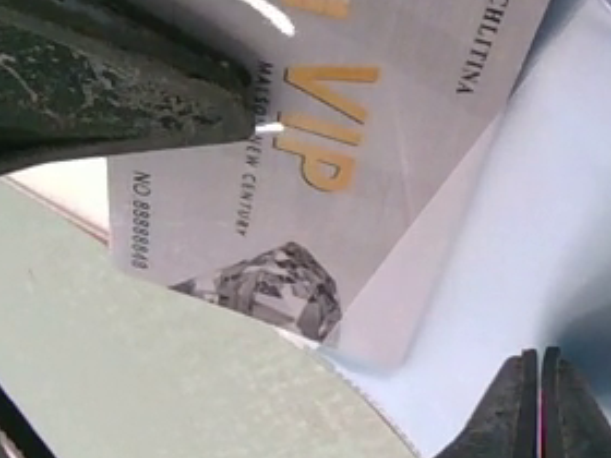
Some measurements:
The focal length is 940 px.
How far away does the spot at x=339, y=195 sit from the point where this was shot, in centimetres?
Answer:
15 cm
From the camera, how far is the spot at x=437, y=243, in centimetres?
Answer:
15 cm
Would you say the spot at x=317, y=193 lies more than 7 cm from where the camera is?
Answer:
yep
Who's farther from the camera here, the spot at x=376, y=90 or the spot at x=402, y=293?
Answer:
the spot at x=402, y=293
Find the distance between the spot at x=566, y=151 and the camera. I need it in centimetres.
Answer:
13 cm
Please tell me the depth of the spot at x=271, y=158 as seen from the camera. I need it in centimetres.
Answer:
14 cm
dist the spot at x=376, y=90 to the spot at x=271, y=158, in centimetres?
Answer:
2 cm
